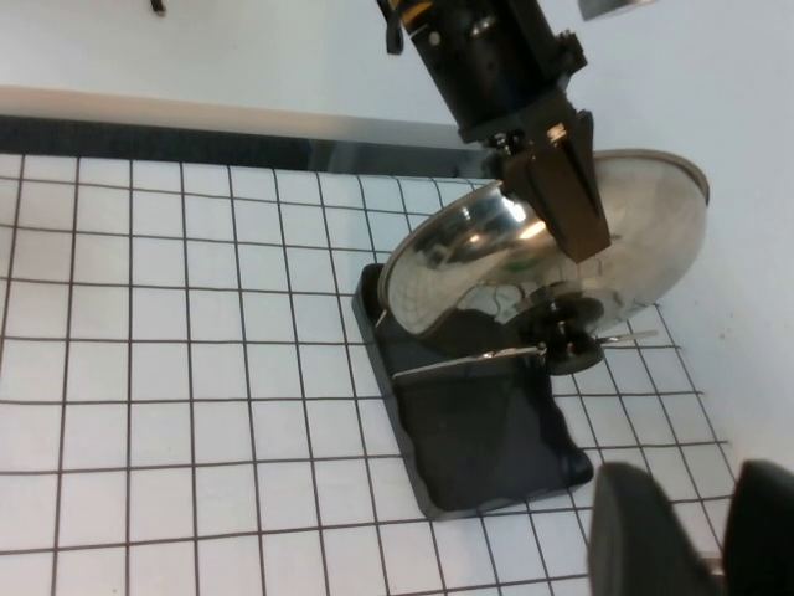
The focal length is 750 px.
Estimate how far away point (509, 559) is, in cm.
54.7
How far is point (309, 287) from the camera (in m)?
0.637
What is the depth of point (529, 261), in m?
0.411
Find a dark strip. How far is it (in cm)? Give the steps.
Location: (186, 135)
Opposite edges: (243, 165), (245, 133)
Size in the image = √((245 - 243)² + (165 - 133)²) = 32 px
Actual size ≈ 3.0 cm
Distance = focal length · actual size / size in the image = 750 · 3.0 / 32 = 70.3 cm
